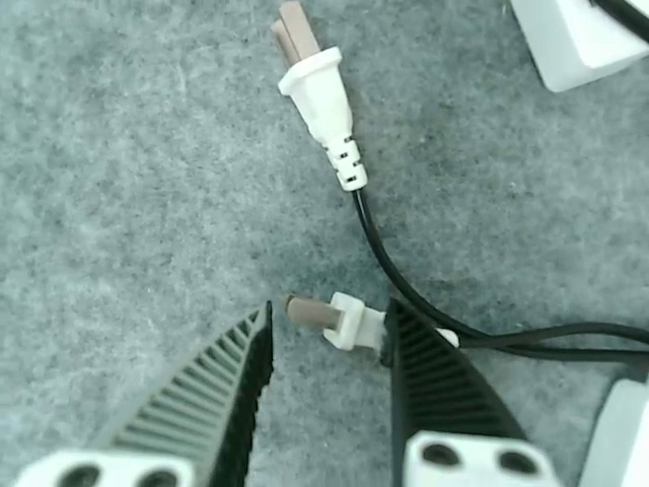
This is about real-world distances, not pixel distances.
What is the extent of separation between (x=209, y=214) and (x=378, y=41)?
2.55 inches

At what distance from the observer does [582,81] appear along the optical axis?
0.12 meters

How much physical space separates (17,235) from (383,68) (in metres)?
0.11

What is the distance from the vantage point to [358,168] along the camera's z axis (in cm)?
12.2

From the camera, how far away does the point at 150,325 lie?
0.13 meters

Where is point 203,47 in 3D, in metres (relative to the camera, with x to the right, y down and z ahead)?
(-0.029, -0.050, 0.119)

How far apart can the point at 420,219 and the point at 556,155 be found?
42mm

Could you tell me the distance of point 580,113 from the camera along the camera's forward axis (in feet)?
0.42

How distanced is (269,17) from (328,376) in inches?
3.93

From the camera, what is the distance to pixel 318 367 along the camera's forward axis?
13.4 cm

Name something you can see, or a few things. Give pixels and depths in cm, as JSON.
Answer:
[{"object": "loose plug", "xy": [349, 323], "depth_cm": 12.1}]

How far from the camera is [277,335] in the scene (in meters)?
0.13

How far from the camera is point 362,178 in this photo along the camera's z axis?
0.12 m

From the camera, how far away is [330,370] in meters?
0.13

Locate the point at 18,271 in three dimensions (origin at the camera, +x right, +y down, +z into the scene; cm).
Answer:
(-8.0, 0.8, 12.5)
